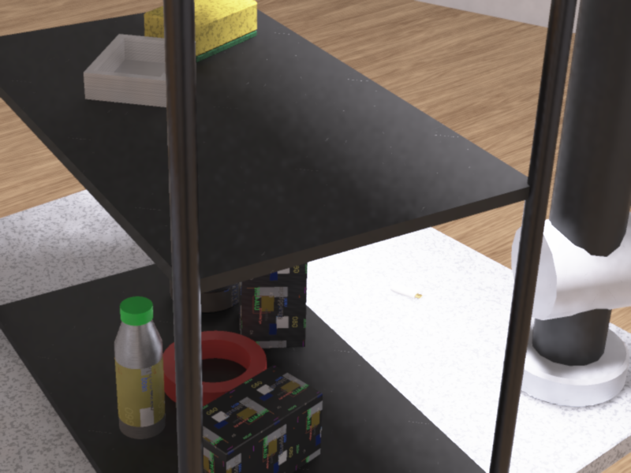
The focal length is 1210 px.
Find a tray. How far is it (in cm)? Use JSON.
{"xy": [128, 61], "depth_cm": 117.2}
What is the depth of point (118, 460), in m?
1.148
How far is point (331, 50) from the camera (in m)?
3.958
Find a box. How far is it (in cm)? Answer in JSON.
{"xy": [263, 426], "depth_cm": 108.3}
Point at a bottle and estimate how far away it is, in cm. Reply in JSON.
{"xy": [140, 370], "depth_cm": 113.6}
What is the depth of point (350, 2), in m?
4.377
